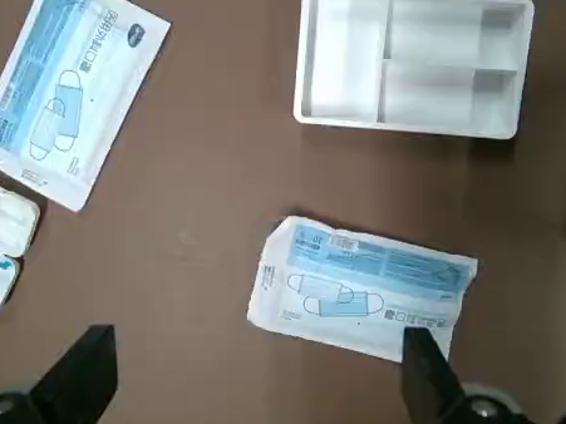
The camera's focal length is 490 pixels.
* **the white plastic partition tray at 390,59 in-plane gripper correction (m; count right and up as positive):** (0.114, 0.129)
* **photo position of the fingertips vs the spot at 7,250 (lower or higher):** lower
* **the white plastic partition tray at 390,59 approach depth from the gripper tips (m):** 0.397
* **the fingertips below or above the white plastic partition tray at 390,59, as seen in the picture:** below
